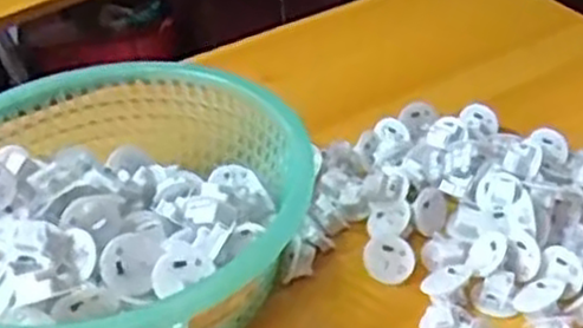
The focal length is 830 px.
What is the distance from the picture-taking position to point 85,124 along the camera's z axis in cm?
59.8

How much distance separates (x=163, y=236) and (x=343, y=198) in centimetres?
13.7

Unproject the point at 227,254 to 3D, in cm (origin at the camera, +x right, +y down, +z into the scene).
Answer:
(-3.6, 5.2, 48.6)

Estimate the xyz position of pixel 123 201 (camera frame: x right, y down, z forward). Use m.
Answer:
(-0.100, 0.022, 0.517)

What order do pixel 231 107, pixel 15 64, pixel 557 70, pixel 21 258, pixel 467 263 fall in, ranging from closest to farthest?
1. pixel 21 258
2. pixel 467 263
3. pixel 231 107
4. pixel 557 70
5. pixel 15 64

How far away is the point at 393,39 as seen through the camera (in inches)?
29.91

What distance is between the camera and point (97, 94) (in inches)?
23.37

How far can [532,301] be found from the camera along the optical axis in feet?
1.61

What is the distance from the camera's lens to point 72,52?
56.01 inches

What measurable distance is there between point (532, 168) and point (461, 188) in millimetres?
51

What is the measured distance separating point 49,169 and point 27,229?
5.7cm

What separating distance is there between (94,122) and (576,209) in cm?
33.8

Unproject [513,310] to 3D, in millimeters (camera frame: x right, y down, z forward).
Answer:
(136, 90, 495)

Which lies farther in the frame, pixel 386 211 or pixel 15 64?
pixel 15 64

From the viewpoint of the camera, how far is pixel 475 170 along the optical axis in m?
0.57

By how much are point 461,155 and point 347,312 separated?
13.9cm

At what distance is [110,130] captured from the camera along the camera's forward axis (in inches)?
23.86

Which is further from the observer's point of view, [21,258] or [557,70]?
[557,70]

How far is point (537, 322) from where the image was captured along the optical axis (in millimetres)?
477

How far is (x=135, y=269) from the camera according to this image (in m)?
0.46

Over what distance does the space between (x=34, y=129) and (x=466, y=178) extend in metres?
0.30

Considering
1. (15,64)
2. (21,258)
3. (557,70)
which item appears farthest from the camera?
(15,64)

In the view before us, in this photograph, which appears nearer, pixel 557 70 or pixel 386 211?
pixel 386 211
